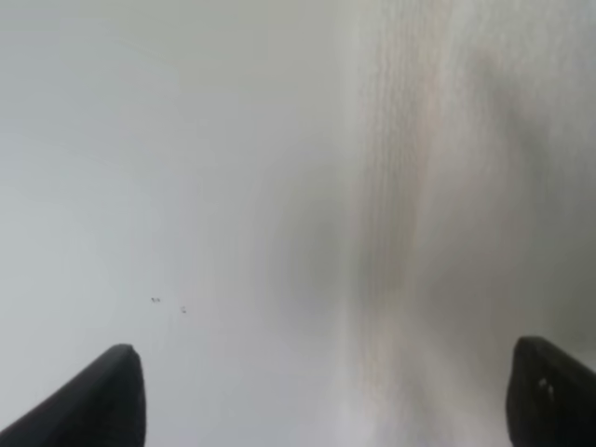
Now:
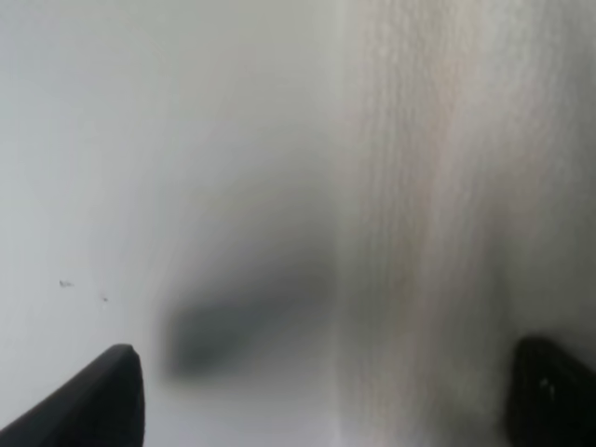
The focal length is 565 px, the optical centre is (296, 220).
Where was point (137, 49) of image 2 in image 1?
[215, 130]
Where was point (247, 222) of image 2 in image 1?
[286, 249]
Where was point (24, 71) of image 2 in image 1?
[137, 144]
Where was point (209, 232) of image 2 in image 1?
[259, 257]
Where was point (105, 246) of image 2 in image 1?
[184, 267]
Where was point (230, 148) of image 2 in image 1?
[276, 196]
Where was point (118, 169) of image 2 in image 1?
[197, 212]
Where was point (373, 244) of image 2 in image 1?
[377, 264]
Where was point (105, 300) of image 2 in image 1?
[181, 308]
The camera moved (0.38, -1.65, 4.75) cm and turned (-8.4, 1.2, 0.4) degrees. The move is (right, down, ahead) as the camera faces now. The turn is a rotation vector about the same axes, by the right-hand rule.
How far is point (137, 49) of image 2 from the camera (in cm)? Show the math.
Match in image 1: (215, 130)
Lens distortion: small
Without the rotation = (215, 130) rotated by (8.4, -1.2, -0.4) degrees = (199, 43)
Parallax in x = 199 - 137 = 62 px
Pixels from centre = 199 - 296 = -97 px
Depth = (focal length * move right - pixels from centre * move ahead) / parallax = (565 * 0.38 - (-97) * 4.75) / 62 = (214.7 - (-460.75)) / 62 = 675.45 / 62 = 10.9 cm
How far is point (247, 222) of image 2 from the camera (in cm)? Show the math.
Match in image 1: (286, 249)
Lens distortion: small
Without the rotation = (286, 249) rotated by (8.4, -1.2, -0.4) degrees = (274, 166)
Parallax in y = 166 - 222 = -56 px
Pixels from centre = 166 - 220 = -54 px
Depth = (focal length * move down - pixels from centre * move ahead) / parallax = (565 * (-1.65) - (-54) * 4.75) / (-56) = (-932.25 - (-256.5)) / (-56) = -675.75 / (-56) = 12.1 cm
